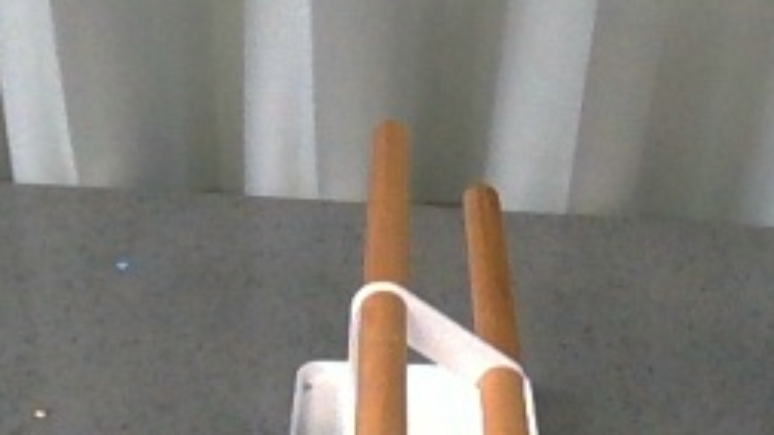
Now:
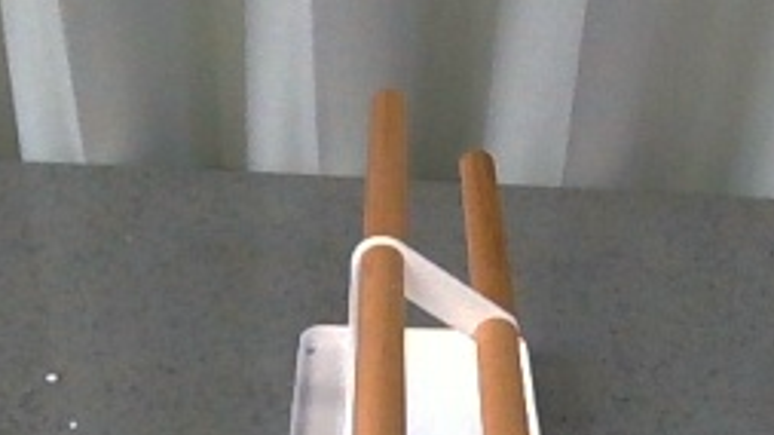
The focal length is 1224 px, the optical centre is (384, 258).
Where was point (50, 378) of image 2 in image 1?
[38, 414]
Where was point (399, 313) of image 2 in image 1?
[401, 364]
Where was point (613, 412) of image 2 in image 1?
out of view
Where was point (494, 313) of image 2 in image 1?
[498, 362]
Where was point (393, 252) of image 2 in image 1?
[394, 300]
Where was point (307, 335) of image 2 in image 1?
[304, 370]
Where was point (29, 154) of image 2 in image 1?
[20, 175]
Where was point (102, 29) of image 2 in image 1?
[96, 48]
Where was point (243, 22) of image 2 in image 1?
[241, 43]
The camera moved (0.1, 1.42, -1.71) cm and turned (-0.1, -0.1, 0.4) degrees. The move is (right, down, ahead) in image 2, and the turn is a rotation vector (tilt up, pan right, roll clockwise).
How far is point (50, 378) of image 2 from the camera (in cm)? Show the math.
Match in image 1: (38, 414)
Lens distortion: small
With the camera's turn undone = (38, 414) rotated by (0.1, 0.1, -0.4) degrees = (41, 414)
Parallax in y = 414 − 378 = 36 px
Pixels from centre = 414 − 258 = 156 px
Depth = (focal length × move down − pixels from centre × move ahead) ÷ parallax = (1224 × 1.42 − 156 × (-1.71)) ÷ 36 = (1738.08 − (-266.76)) ÷ 36 = 2004.84 ÷ 36 = 55.7 cm
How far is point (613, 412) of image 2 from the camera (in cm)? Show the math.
Match in image 1: out of view, so can't triangulate
Depth by eye ≈ 55.4 cm
